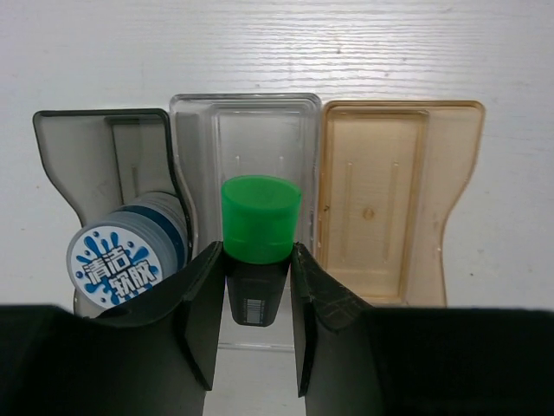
**Question:** How far away from the viewer does point (434, 48) sit? Tell me briefly.
**Answer:** Measured from the camera, point (434, 48) is 21.7 centimeters away.

**Question:** Estimate the distance from the camera to point (183, 180). Tell me briefly.
**Answer:** Looking through the camera, point (183, 180) is about 19.9 centimeters away.

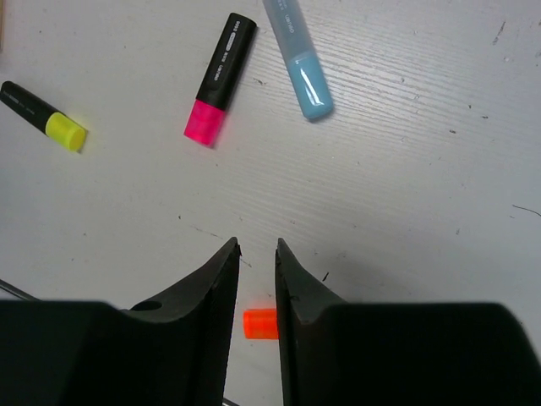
**Question:** How far away from the viewer does point (423, 211) sit? Tell me briefly.
**Answer:** Measured from the camera, point (423, 211) is 24.8 centimeters away.

**Question:** Estimate the distance from the camera to point (498, 150). Tell me briefly.
**Answer:** Looking through the camera, point (498, 150) is about 22.8 centimeters away.

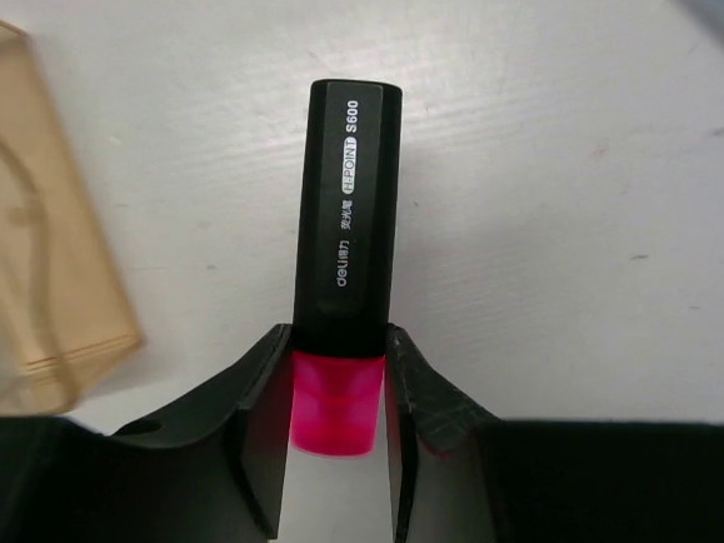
**Question:** How far away from the viewer does point (482, 390) sit? Tell me briefly.
**Answer:** Measured from the camera, point (482, 390) is 23.1 centimeters away.

**Question:** Estimate the distance from the camera to point (442, 140). Tell me briefly.
**Answer:** Looking through the camera, point (442, 140) is about 20.9 centimeters away.

